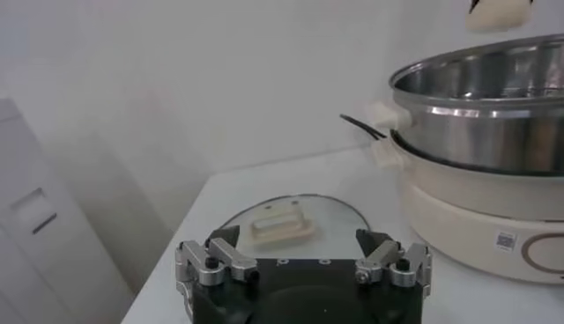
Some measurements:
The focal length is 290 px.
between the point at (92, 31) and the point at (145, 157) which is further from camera the point at (145, 157)
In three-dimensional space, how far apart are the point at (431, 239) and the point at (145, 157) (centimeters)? approx. 70.1 centimetres
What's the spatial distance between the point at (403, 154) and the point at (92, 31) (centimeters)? approx. 69.7 centimetres
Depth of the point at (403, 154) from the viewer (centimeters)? approx. 36.8 centimetres
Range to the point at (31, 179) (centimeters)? approx. 61.7 centimetres
